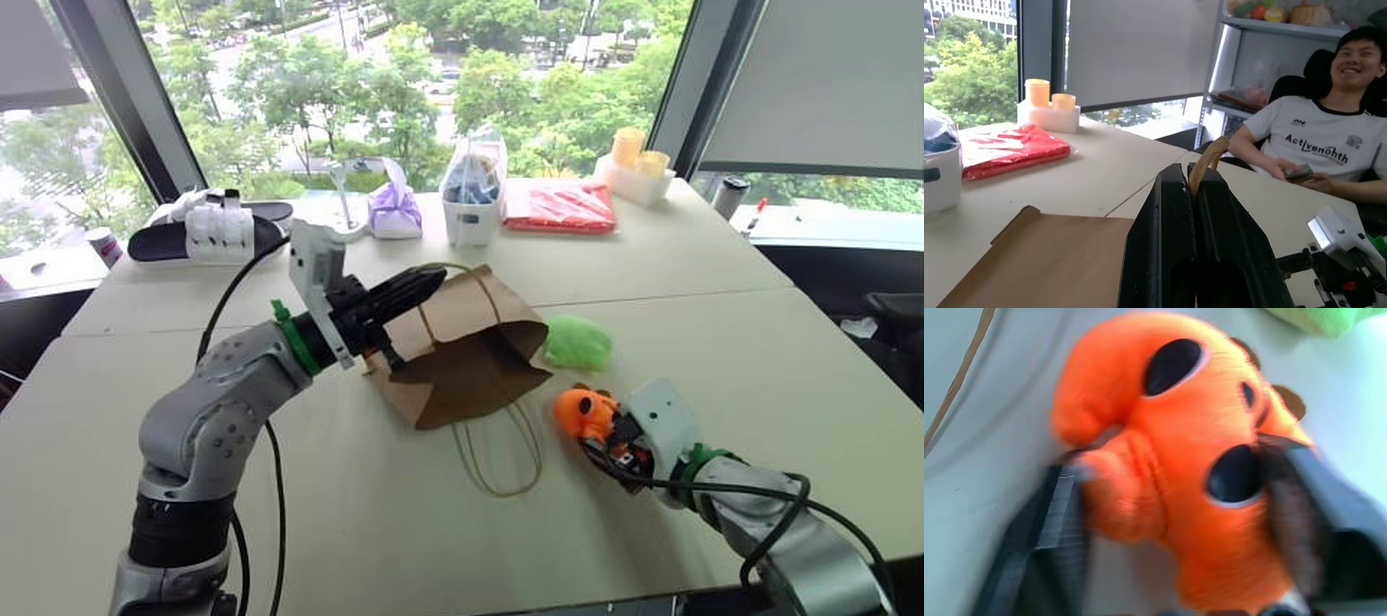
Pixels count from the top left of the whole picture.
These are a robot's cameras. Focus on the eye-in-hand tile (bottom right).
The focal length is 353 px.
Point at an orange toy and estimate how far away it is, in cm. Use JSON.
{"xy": [1188, 445], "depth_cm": 8.6}
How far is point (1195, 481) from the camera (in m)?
0.083
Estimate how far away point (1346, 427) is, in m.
0.144
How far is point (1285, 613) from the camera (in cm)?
6.0
